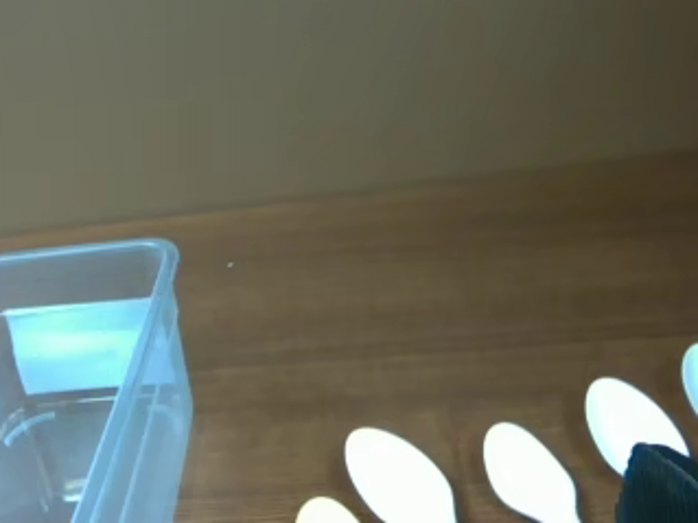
measured depth of the spoons seen at (534, 482) = 13.8 inches
point (222, 119) depth (from camera) = 23.0 inches
range point (648, 134) to the spoons seen at (534, 482) = 15.1 inches
sensor-to-point (353, 130) distance = 23.6 inches
point (285, 263) to point (208, 44) dist = 7.4 inches
3D dist point (613, 145) to point (222, 119) = 13.2 inches
